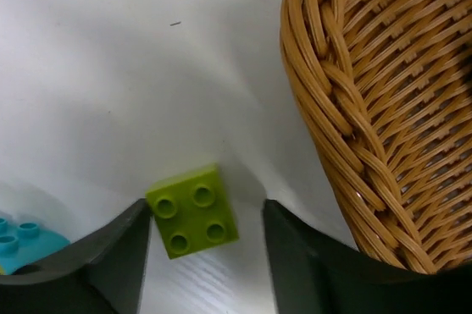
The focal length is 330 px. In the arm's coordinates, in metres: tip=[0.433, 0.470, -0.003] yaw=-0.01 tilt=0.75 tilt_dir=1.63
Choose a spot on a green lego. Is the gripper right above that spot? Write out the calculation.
Green lego: pixel (190, 206)
Going straight down, the gripper lands at: (205, 205)
Gap right in the picture ≈ -0.006 m
Gap up in the picture ≈ 0.002 m
Picture right, in the arm's axes = (cos(yaw), sin(yaw)) = (cos(-0.01), sin(-0.01)) = (1.000, -0.010)
Picture up, in the arm's axes = (-sin(yaw), cos(yaw)) = (0.010, 1.000)
Move = gap right · picture right + gap up · picture up = -0.006 · (1.000, -0.010) + 0.002 · (0.010, 1.000) = (-0.006, 0.002) m
Target = tip + move = (0.433, 0.470) + (-0.006, 0.002) = (0.427, 0.472) m
Length of the move = √((-0.006)² + 0.002²) = 0.006 m
Lined up (within 0.02 m)? 0.006 < 0.02, so yes
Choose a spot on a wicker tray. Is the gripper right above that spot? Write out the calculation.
Wicker tray: pixel (380, 30)
Going straight down, the gripper lands at: (205, 205)
Gap right in the picture ≈ 0.072 m
Gap up in the picture ≈ 0.073 m
Picture right, in the arm's axes = (cos(yaw), sin(yaw)) = (cos(-0.01), sin(-0.01)) = (1.000, -0.010)
Picture up, in the arm's axes = (-sin(yaw), cos(yaw)) = (0.010, 1.000)
Move = gap right · picture right + gap up · picture up = 0.072 · (1.000, -0.010) + 0.073 · (0.010, 1.000) = (0.073, 0.072) m
Target = tip + move = (0.433, 0.470) + (0.073, 0.072) = (0.506, 0.542) m
Length of the move = √(0.073² + 0.072²) = 0.103 m
Lined up (within 0.02 m)? 0.103 ≥ 0.02, so no
